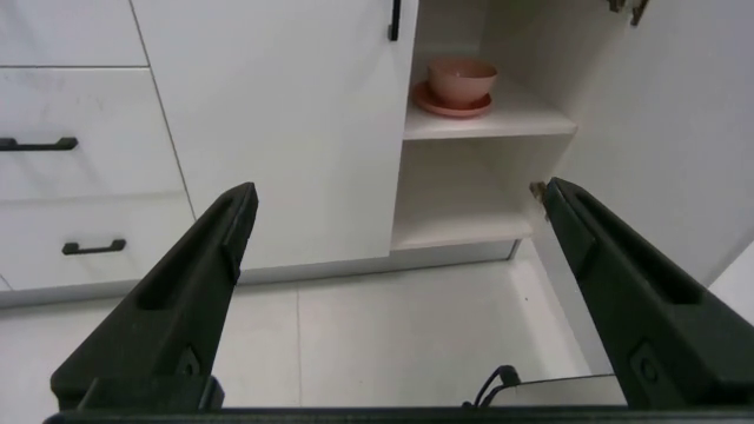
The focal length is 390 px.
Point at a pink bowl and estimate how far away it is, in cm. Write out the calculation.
Pixel: (464, 90)
Endpoints: (429, 83), (493, 83)
Apparent span = 493 - 429 = 64 px
Actual span ≈ 12.7 cm
Depth = focal length × actual span / apparent span = 390 × 12.7 / 64 = 77.4 cm
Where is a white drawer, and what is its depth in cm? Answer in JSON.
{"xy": [68, 33], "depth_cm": 52.4}
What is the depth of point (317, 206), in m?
0.767
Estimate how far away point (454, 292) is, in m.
0.957
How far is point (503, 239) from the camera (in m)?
0.972
